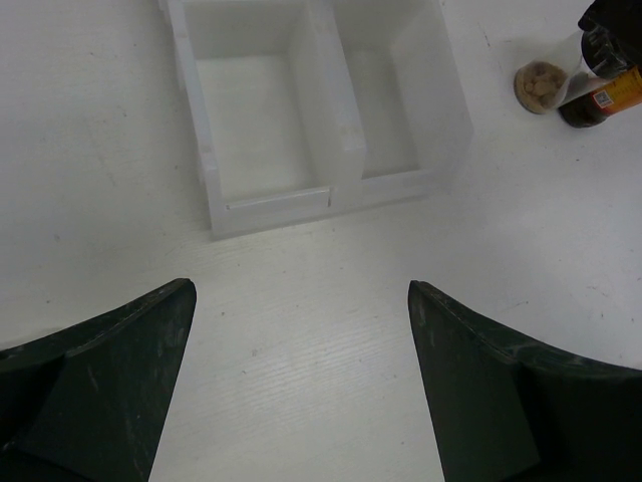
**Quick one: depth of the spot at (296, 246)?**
Along the camera's viewing axis, the spot at (296, 246) is 378 mm out.

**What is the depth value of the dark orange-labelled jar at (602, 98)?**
The distance between the camera and the dark orange-labelled jar at (602, 98) comes out to 449 mm.

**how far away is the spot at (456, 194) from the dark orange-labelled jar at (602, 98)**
The segment joining the dark orange-labelled jar at (602, 98) and the spot at (456, 194) has a length of 206 mm.

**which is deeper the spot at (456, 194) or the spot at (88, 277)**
Comparing how far the spot at (456, 194) and the spot at (88, 277) are from the camera, the farther is the spot at (456, 194).

